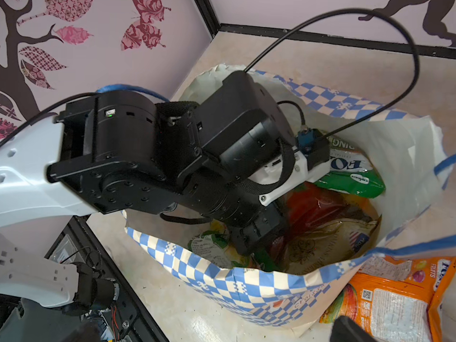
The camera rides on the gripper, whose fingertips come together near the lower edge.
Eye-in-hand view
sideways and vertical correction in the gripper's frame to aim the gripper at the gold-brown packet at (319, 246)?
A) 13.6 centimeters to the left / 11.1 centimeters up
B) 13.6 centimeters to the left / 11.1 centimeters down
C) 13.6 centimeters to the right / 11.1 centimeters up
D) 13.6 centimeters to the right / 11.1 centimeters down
D
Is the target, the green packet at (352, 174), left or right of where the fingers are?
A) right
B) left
A
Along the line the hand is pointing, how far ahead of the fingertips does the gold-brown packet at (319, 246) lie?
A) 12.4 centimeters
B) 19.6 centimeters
B
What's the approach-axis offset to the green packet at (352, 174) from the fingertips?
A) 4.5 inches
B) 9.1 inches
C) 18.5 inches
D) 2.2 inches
B
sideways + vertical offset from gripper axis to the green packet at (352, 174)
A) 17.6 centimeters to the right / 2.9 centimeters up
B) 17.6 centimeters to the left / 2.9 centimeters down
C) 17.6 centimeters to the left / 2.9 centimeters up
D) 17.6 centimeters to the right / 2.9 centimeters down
D
